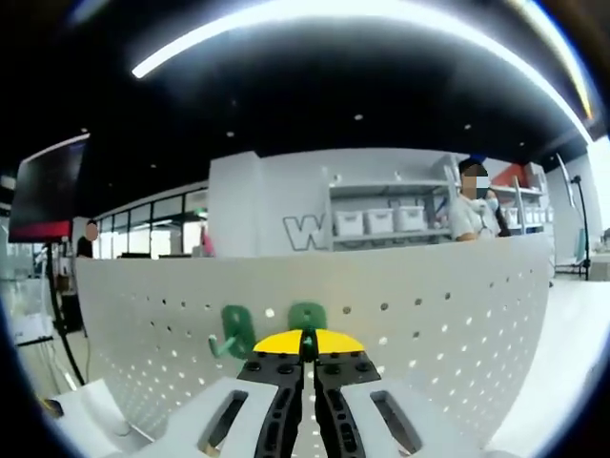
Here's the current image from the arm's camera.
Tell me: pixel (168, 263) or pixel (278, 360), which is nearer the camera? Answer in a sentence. Between pixel (278, 360) and pixel (168, 263), the nearer to the camera turns out to be pixel (278, 360).
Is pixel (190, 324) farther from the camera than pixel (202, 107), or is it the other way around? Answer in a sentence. Comparing how far pixel (190, 324) and pixel (202, 107) are from the camera, the farther is pixel (202, 107).
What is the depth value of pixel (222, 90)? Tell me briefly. The picture puts pixel (222, 90) at a depth of 1.58m.
